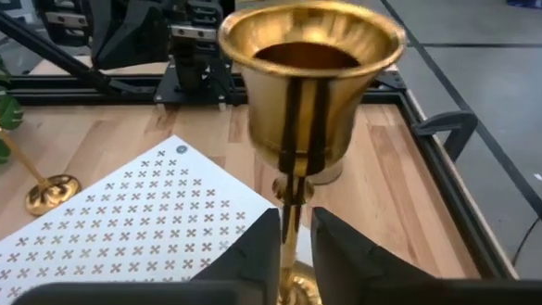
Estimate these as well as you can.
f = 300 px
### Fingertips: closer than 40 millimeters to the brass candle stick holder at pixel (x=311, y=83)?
no

